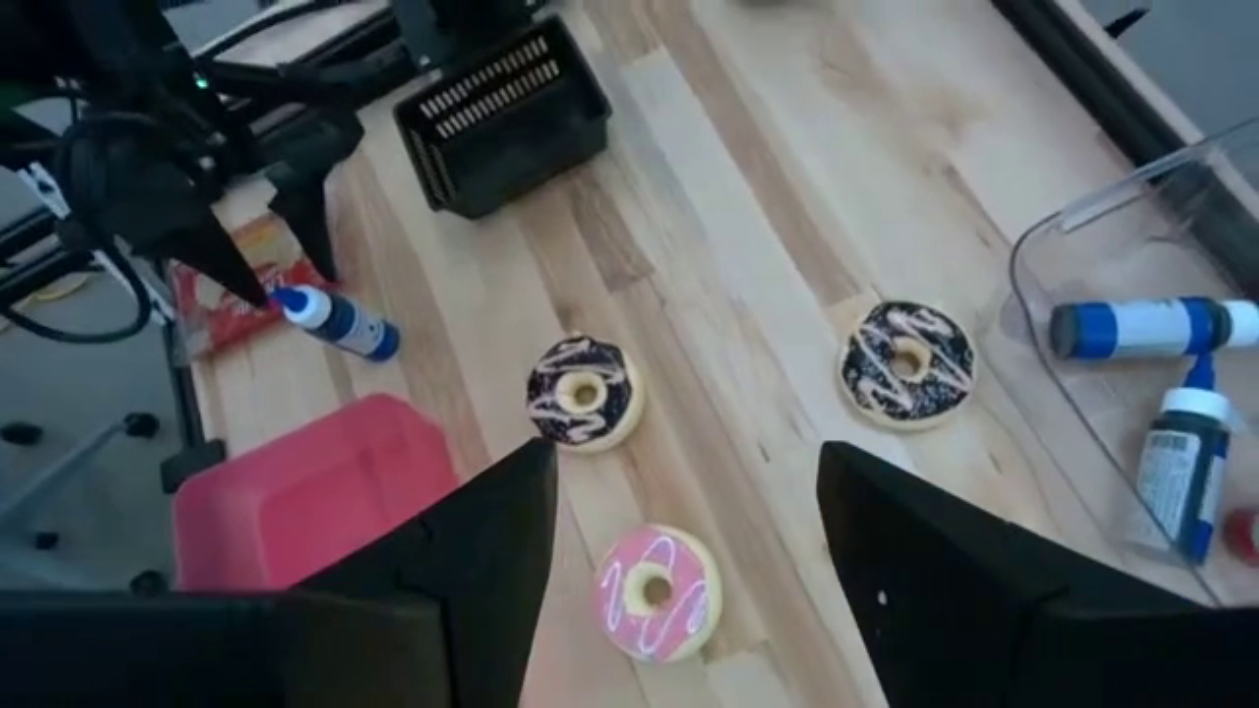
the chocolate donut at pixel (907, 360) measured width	3.0 inches
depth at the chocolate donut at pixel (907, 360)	16.0 inches
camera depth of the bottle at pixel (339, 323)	18.0 inches
